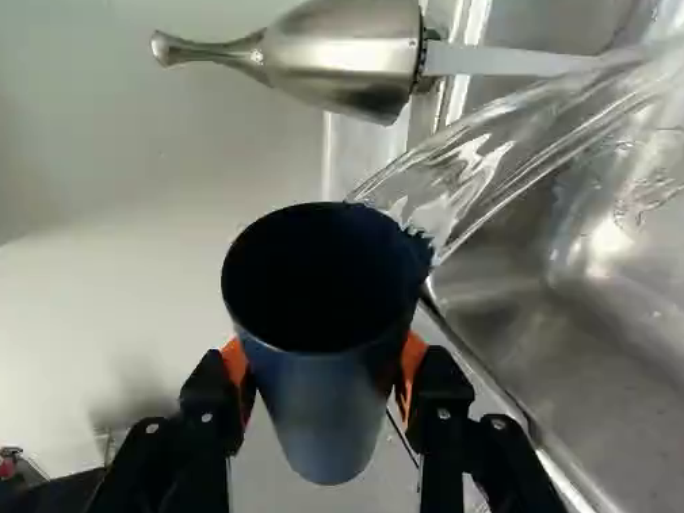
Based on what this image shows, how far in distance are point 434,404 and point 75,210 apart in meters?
0.46

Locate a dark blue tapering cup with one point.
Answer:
(331, 413)

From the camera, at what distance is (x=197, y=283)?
1.625ft

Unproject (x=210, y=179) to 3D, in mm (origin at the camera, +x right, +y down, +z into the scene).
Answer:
(-176, -102, 430)

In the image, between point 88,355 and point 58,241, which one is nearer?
point 58,241

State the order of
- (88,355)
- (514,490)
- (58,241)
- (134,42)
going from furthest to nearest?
(88,355) → (58,241) → (134,42) → (514,490)

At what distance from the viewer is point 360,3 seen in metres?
0.12

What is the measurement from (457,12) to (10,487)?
2.629 feet

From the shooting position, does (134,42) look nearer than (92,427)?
Yes

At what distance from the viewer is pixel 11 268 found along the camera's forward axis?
1.267 feet

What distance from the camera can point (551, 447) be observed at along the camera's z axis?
0.28 m

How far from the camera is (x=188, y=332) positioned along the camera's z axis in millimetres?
533

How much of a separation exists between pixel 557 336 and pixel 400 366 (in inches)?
12.16

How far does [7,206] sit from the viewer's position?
35.6cm

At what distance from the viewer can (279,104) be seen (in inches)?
16.51

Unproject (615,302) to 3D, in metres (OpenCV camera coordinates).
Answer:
(0.324, 0.056, 0.398)

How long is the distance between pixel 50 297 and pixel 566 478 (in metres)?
0.63

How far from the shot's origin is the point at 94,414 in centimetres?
54.3
